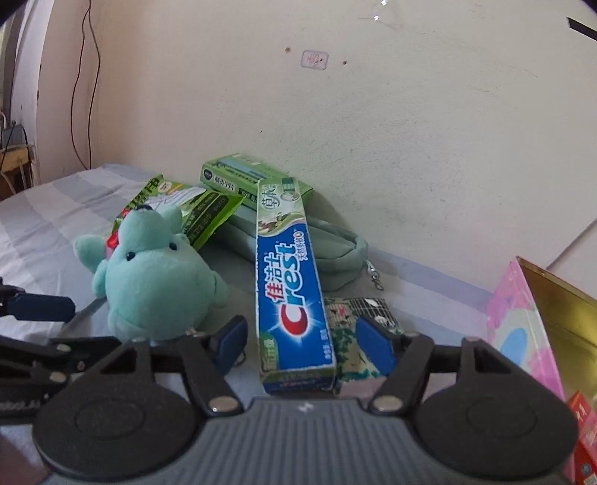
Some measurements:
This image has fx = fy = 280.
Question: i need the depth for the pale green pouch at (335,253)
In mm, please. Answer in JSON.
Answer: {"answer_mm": 229}

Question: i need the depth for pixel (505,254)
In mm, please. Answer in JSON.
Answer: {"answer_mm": 282}

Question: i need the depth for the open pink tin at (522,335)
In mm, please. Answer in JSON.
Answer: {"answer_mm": 145}

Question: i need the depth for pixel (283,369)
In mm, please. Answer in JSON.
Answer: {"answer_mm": 119}

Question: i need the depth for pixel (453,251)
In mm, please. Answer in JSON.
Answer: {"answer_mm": 310}

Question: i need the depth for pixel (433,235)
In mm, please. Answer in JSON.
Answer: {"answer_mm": 312}

